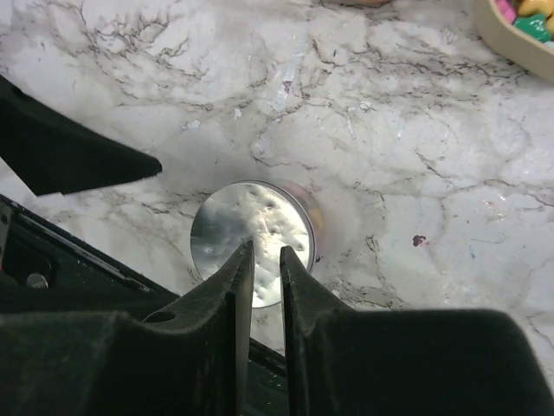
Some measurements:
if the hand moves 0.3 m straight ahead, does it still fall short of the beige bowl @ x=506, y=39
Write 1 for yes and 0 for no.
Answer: 0
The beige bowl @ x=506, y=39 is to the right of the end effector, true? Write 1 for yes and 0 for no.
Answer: 1
